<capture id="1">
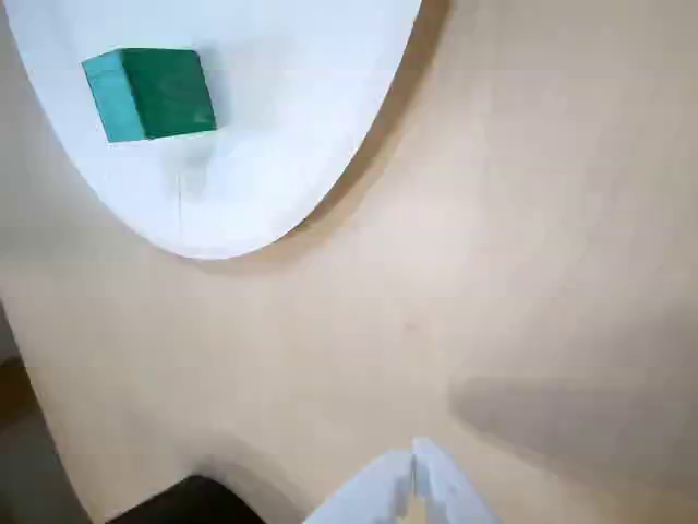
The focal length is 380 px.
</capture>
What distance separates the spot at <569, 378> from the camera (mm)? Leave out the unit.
71

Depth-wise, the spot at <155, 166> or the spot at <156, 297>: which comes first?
spot at <155, 166>

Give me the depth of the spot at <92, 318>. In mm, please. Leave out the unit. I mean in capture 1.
214

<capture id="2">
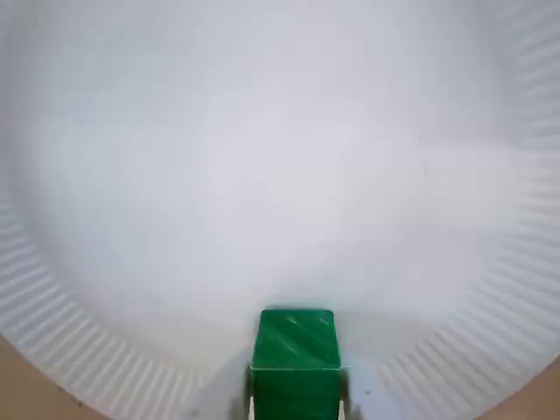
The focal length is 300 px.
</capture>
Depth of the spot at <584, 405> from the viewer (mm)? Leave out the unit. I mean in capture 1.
71

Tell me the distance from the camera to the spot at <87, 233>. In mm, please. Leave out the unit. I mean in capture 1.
184

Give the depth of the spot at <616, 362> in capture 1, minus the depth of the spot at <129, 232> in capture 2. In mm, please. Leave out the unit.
-34

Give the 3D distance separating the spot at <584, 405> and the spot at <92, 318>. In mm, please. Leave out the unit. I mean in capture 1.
227

